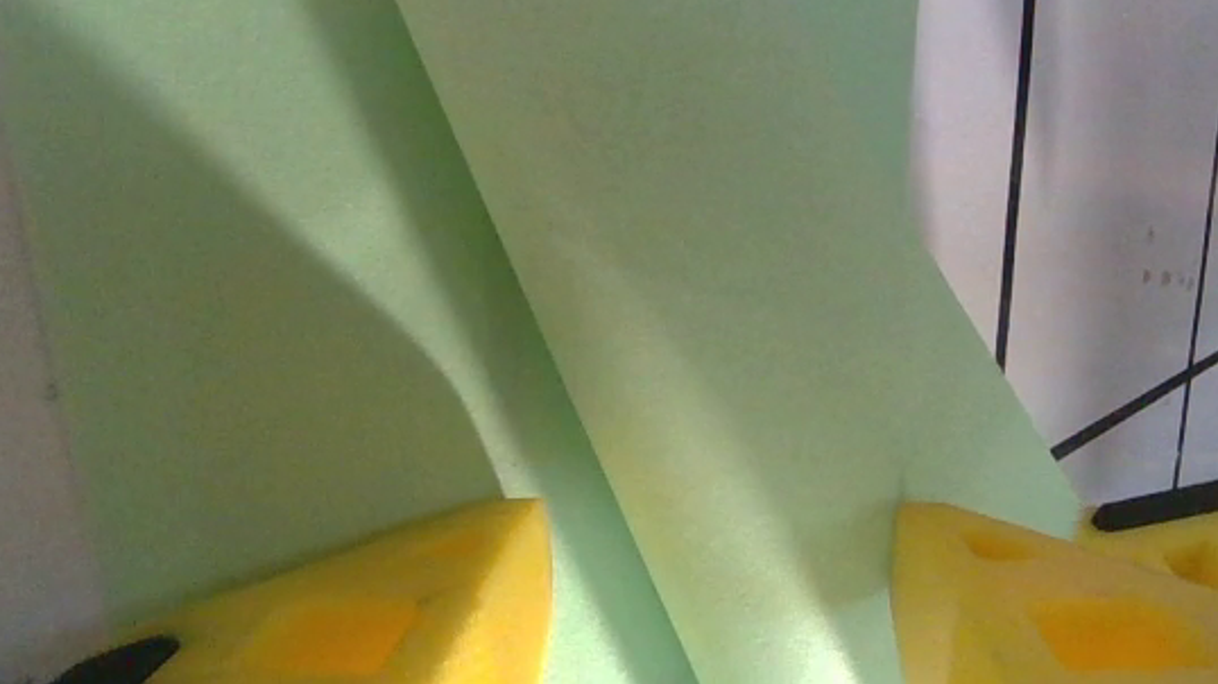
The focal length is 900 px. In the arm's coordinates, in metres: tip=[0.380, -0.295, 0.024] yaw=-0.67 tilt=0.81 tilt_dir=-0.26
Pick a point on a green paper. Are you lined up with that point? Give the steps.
Green paper: at (779, 372)
Going straight down, the gripper lands at: (715, 544)
Gap right in the image ≈ 0.000 m
Gap up in the image ≈ 0.022 m
Image right, in the arm's axes = (cos(yaw), sin(yaw)) = (cos(-0.67), sin(-0.67)) = (0.784, -0.621)
Image up, in the arm's axes = (-sin(yaw), cos(yaw)) = (0.621, 0.784)
Move = gap right · image right + gap up · image up = 0.000 · (0.784, -0.621) + 0.022 · (0.621, 0.784) = (0.014, 0.017) m
Target = tip + move = (0.380, -0.295) + (0.014, 0.017) = (0.394, -0.278) m
Length of the move = √(0.014² + 0.017²) = 0.022 m
Lined up (within 0.02 m)? 0.022 ≥ 0.02, so no
